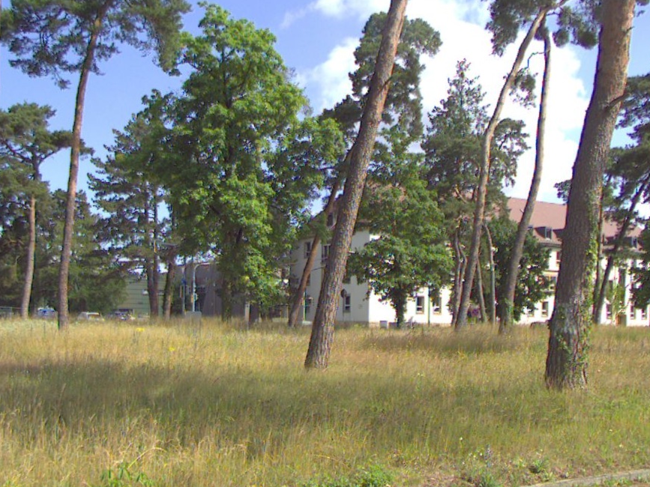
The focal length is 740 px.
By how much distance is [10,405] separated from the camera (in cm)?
677

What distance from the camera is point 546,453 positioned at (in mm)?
7057

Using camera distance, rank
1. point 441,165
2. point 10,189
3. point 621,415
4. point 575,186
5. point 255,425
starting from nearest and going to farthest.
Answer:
point 255,425, point 621,415, point 575,186, point 10,189, point 441,165

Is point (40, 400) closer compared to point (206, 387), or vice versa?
point (40, 400)

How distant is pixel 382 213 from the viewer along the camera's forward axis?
1978 inches

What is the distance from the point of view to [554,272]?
11537 mm

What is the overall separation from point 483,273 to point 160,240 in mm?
29696

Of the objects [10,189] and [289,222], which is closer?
[10,189]

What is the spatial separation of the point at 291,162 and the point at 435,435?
38675 mm

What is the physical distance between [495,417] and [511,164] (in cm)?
6239

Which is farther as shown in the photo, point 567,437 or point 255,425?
point 567,437

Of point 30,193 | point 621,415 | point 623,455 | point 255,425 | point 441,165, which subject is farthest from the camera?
point 441,165

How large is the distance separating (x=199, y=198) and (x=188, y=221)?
4.59ft

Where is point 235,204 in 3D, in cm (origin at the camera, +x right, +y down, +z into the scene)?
(-491, -204, 3994)

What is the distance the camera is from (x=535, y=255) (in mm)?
82848

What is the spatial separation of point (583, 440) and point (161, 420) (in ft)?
14.2

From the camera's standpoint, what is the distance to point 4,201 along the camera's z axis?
39673 mm

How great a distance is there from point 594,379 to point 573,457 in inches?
214

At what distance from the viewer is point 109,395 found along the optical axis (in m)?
8.41

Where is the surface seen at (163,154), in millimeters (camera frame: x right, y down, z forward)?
(-9783, -5151, 44180)

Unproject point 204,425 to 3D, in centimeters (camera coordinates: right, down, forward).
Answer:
(-107, 155, 639)

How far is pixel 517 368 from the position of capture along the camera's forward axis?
1379 centimetres

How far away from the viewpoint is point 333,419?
7396 millimetres
